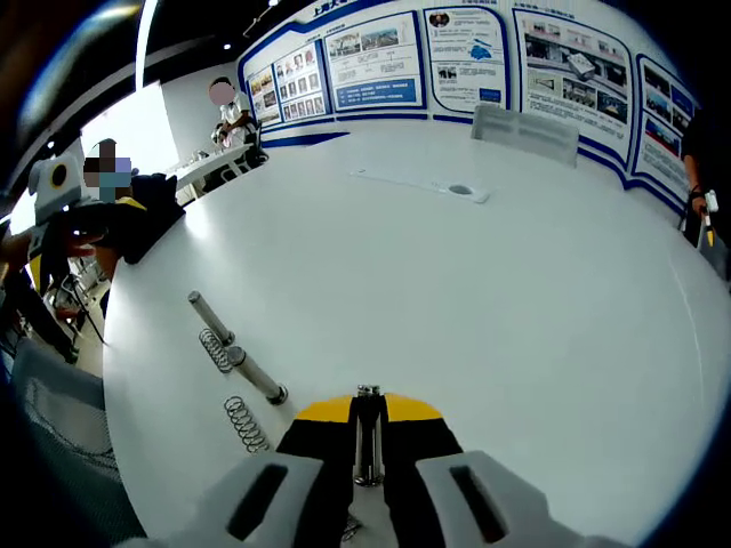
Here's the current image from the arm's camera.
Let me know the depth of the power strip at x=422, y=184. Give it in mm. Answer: 389 millimeters.
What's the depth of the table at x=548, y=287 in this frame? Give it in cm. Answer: 19.1 centimeters.
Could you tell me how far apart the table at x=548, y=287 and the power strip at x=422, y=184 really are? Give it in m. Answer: 0.278 meters.
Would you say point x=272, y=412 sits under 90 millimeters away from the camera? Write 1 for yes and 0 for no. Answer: 0
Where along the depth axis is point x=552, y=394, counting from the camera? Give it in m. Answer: 0.120 meters.
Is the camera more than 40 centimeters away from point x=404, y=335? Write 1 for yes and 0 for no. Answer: 0
